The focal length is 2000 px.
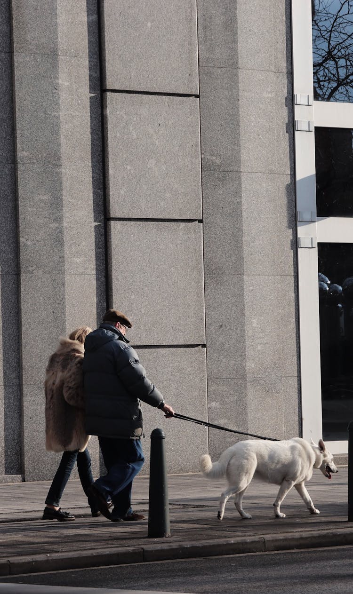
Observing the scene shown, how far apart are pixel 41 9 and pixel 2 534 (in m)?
10.8

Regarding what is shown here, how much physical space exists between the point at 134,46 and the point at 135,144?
4.18 feet

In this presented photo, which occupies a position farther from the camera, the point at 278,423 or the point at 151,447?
the point at 278,423

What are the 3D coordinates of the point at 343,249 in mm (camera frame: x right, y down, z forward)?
(2378, -675, 28391)

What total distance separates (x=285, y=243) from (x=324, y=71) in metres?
2.83

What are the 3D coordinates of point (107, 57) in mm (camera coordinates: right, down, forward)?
(-877, -3054, 25422)

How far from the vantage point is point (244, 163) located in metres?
27.0

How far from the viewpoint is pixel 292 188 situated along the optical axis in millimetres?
27687

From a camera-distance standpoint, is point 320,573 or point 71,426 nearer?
point 320,573

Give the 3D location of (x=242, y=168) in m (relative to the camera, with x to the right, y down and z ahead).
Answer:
(0.89, -1.74, 26.98)

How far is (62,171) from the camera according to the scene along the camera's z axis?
81.7 ft

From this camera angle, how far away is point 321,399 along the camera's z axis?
27.7 m

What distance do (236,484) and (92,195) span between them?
9.15 m

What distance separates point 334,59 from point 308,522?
13.1 metres

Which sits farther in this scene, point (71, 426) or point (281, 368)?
point (281, 368)

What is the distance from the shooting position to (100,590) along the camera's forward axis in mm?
7801

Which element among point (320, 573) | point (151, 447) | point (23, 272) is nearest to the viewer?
point (320, 573)

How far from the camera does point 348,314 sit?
28.4 meters

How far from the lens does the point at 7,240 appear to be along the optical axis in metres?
24.5

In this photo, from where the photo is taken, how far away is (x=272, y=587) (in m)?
11.9

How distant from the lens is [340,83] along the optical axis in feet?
94.6

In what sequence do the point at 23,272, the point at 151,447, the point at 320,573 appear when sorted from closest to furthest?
the point at 320,573 < the point at 151,447 < the point at 23,272

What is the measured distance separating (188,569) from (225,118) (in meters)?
14.1
